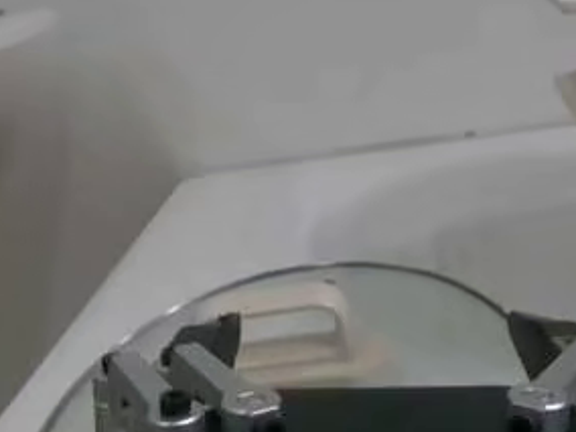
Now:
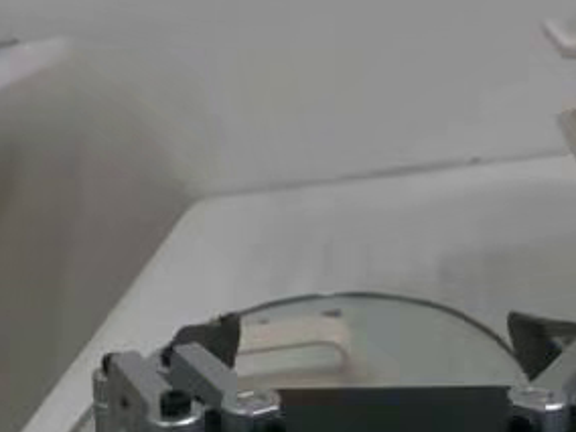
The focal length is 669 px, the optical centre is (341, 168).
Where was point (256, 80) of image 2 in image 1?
[247, 52]
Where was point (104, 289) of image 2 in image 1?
[95, 266]
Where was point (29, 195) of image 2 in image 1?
[17, 172]
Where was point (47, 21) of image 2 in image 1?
out of view
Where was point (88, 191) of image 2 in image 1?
[77, 167]
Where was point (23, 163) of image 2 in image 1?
[10, 139]
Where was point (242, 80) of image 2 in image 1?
[232, 52]
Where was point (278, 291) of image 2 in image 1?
[270, 262]
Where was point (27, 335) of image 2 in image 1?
[17, 314]
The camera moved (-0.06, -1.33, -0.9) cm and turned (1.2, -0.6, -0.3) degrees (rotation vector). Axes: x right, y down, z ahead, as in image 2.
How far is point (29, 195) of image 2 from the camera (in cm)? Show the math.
Same point in image 1: (17, 172)
Lens distortion: small
With the camera's turn undone = (17, 172) rotated by (-1.2, 0.6, 0.3) degrees = (25, 184)
Disparity in y = 184 − 195 = -11 px
Pixels from centre = 184 − 168 = 16 px
Depth = (focal length × move down − pixels from centre × move ahead) / disparity = (669 × (-1.33) − 16 × (-0.9)) / (-11) = (-889.77 − (-14.4)) / (-11) = -875.37 / (-11) = 79.6 cm
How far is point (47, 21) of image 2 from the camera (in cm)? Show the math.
Same point in image 1: out of view, so can't triangulate
Depth ≈ 71.5 cm
